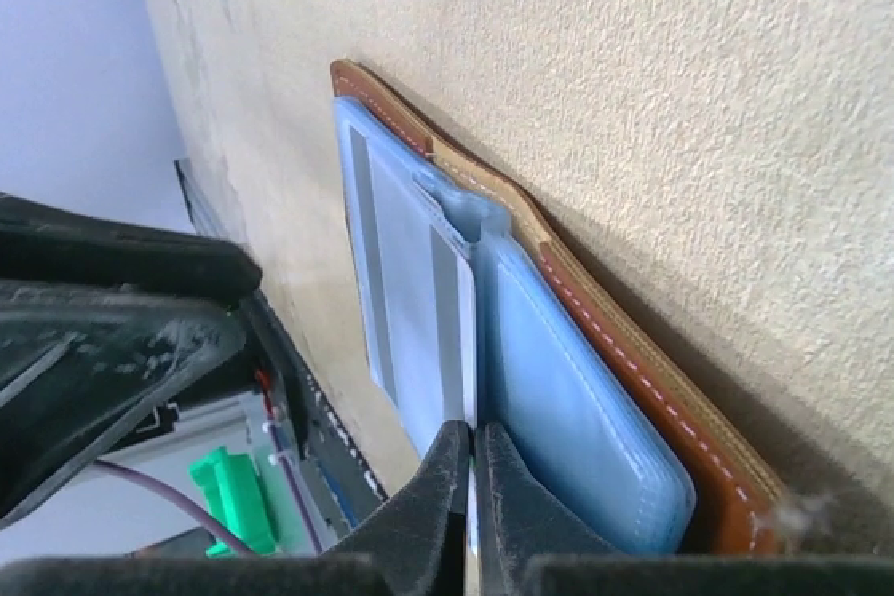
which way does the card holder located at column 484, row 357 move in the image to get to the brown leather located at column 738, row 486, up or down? down
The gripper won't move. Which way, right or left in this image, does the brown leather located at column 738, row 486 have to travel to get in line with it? left
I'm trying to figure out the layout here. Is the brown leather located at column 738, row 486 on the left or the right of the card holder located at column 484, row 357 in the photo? right
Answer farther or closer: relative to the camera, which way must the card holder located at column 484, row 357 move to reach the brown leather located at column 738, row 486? closer
